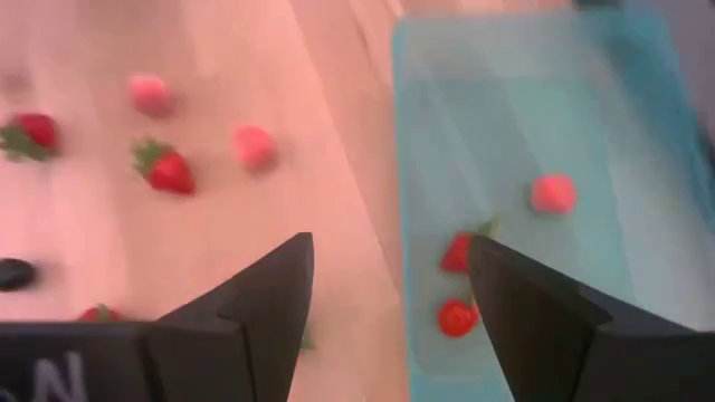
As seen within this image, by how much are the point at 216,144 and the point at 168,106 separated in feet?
0.180

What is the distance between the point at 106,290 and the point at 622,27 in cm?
47.9

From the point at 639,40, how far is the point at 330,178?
29.7 centimetres

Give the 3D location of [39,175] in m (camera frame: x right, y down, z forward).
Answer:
(-0.256, -0.018, 0.290)

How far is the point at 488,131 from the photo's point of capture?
298 mm

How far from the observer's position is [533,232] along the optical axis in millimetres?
277

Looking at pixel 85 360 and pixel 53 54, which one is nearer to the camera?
pixel 85 360

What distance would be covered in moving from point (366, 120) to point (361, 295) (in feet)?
0.461

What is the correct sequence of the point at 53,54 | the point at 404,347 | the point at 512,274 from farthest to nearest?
the point at 53,54 > the point at 404,347 > the point at 512,274

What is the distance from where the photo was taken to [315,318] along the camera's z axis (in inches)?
10.33

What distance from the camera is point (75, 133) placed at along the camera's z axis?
0.300 meters

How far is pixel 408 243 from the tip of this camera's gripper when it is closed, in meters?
0.170

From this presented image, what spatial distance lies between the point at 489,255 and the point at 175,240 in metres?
0.253

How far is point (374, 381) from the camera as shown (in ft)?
0.826

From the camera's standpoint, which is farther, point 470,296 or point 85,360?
point 470,296

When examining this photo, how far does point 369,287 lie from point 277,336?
0.193 metres

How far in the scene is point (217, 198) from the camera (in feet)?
0.936

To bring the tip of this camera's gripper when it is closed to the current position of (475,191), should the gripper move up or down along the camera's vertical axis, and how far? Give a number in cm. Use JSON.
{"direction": "up", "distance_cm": 2.4}

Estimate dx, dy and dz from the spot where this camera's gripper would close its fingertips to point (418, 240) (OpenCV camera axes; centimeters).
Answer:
(3.7, 1.3, 16.7)

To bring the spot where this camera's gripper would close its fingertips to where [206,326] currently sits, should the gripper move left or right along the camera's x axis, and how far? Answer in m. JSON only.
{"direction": "left", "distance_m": 0.034}

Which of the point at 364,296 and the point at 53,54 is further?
the point at 53,54

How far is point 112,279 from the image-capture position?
0.270 metres

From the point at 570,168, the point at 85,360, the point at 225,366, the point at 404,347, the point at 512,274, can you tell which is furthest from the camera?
the point at 570,168

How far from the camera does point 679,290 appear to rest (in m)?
0.263

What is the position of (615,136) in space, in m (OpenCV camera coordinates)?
(0.212, -0.051, 0.294)

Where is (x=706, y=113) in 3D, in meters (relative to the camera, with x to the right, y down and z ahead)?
(0.290, -0.070, 0.297)

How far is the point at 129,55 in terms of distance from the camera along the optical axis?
318mm
